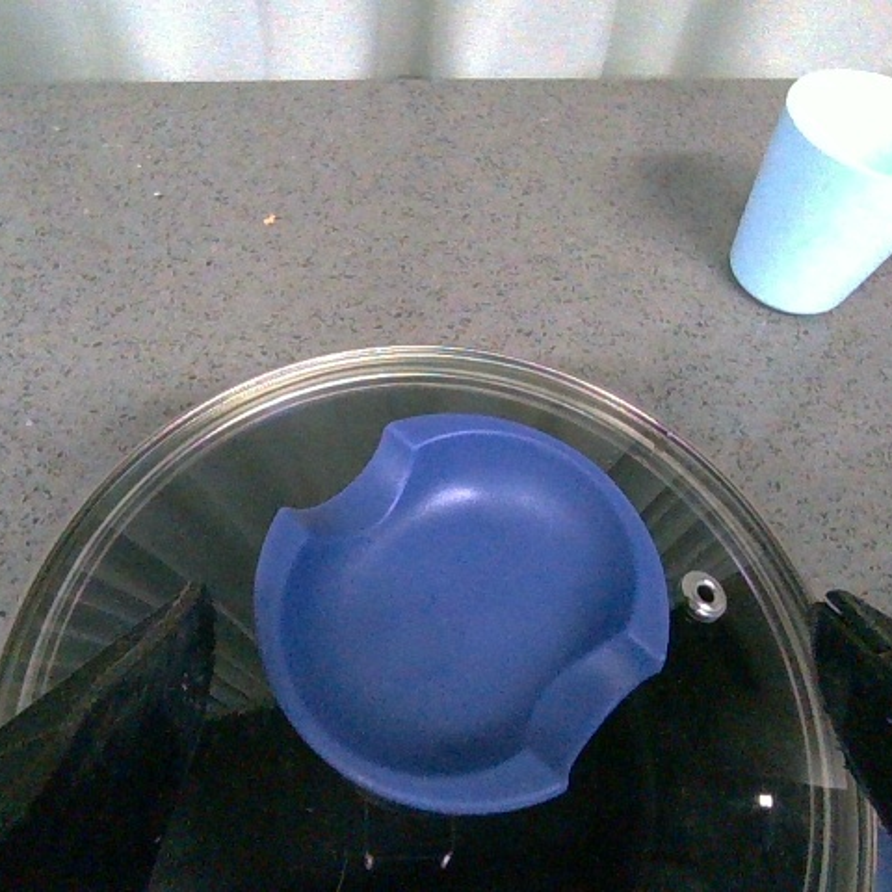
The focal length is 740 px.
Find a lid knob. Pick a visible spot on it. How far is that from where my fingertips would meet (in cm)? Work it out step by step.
Where the fingertips would meet: pixel (504, 612), depth ≈ 10.2 cm
Lid knob: pixel (458, 604), depth ≈ 10.7 cm
Ahead = object depth − fingertip depth = 10.7 − 10.2 = 0.5 cm
Right of the fingertips ≈ -0.6 cm
Down from the fingertips ≈ 0.0 cm
Distance = √(ahead² + right² + down²) = √(0.5² + (-0.6)² + 0.0²) = 0.8 cm
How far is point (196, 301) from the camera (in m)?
0.310
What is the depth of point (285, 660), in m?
0.096
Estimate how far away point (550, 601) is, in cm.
10.8
